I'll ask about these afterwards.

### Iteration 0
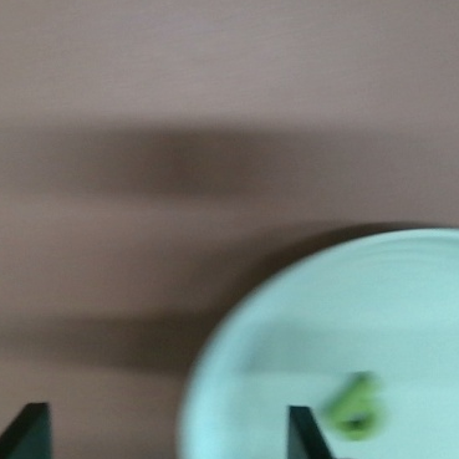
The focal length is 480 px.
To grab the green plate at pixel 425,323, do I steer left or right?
Right
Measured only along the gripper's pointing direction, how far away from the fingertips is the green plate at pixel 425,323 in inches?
Approximately 2.3in

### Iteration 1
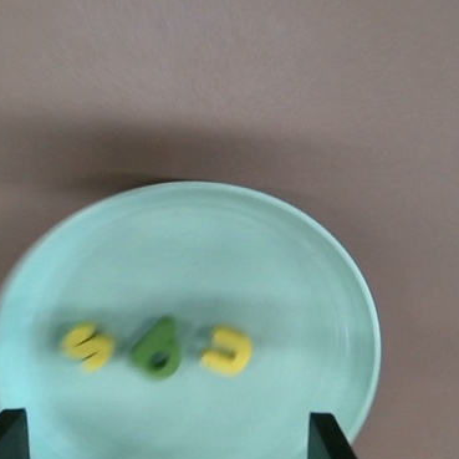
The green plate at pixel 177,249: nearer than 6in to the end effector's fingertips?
Yes
